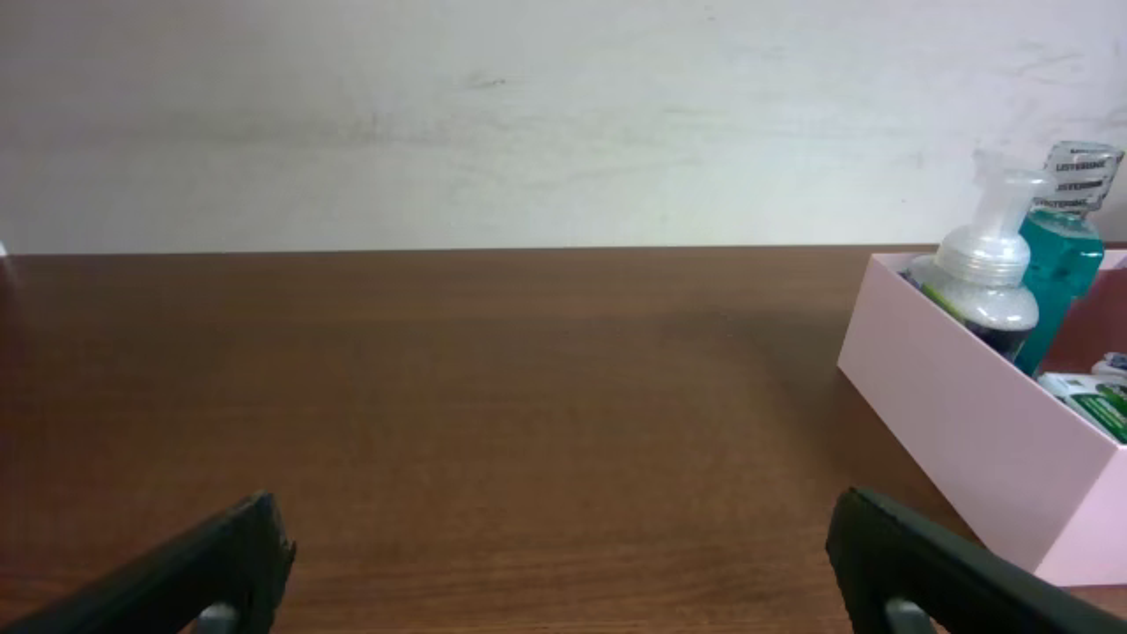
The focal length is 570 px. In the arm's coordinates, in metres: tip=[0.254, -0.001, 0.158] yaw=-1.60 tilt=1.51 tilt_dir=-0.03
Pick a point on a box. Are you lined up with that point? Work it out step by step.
Box: at (1027, 469)
Where the gripper would land if lowered vertically: below the image
Error right in the image ≈ 0.223 m
Error up in the image ≈ 0.133 m
Image right, in the arm's axes = (cos(yaw), sin(yaw)) = (cos(-1.60), sin(-1.60)) = (-0.029, -1.000)
Image up, in the arm's axes = (-sin(yaw), cos(yaw)) = (1.000, -0.029)
Move = error right × image right + error up × image up = 0.223 × (-0.029, -1.000) + 0.133 × (1.000, -0.029) = (0.127, -0.227) m
Target = tip + move = (0.254, -0.001) + (0.127, -0.227) = (0.381, -0.228) m
Distance to move = √(0.127² + (-0.227)²) = 0.260 m
Lined up (within 0.02 m)? 0.260 ≥ 0.02, so no
